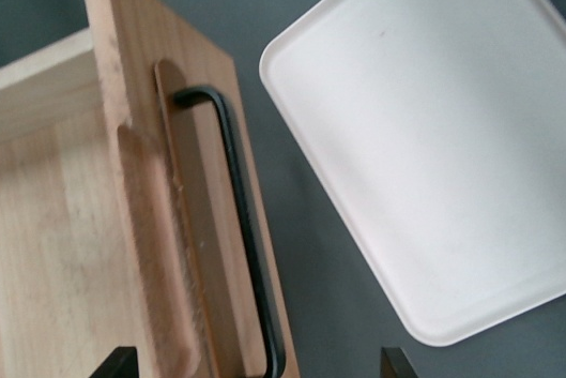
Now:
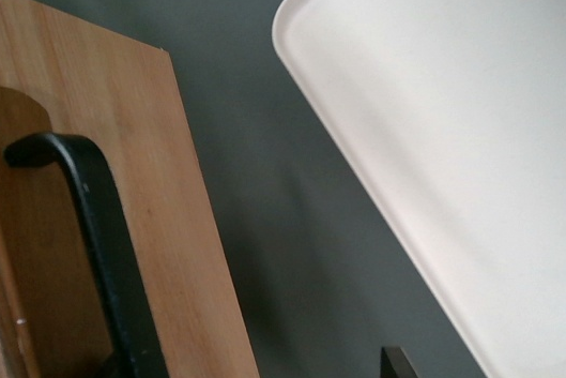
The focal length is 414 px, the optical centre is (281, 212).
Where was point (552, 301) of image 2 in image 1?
[449, 268]
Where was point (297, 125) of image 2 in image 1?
[274, 138]
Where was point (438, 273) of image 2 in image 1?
[372, 249]
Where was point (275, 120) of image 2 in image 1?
[257, 133]
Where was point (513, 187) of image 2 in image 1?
[423, 187]
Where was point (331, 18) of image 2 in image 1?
[303, 62]
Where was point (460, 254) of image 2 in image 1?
[388, 234]
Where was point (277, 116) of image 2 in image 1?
[259, 130]
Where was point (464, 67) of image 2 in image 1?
[393, 102]
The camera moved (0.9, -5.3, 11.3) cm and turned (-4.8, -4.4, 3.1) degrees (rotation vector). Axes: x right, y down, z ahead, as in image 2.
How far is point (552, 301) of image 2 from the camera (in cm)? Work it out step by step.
Match in image 1: (449, 268)
Lens distortion: small
Corrected for the turn = (449, 268) rotated by (4.8, 4.4, -3.1) degrees = (488, 224)
Parallax in y = 224 - 301 = -77 px
Pixels from centre = 224 - 212 = 12 px
Depth = (focal length × move down - pixels from centre × move ahead) / parallax = (414 × (-5.3) - 12 × 11.3) / (-77) = (-2194.2 - 135.6) / (-77) = -2329.8 / (-77) = 30.3 cm
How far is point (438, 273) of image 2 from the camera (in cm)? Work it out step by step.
Match in image 1: (372, 249)
Lens distortion: small
Corrected for the turn = (372, 249) rotated by (4.8, 4.4, -3.1) degrees = (407, 209)
Parallax in y = 209 - 273 = -64 px
Pixels from centre = 209 - 212 = -3 px
Depth = (focal length × move down - pixels from centre × move ahead) / parallax = (414 × (-5.3) - (-3) × 11.3) / (-64) = (-2194.2 - (-33.9)) / (-64) = -2160.3 / (-64) = 33.8 cm
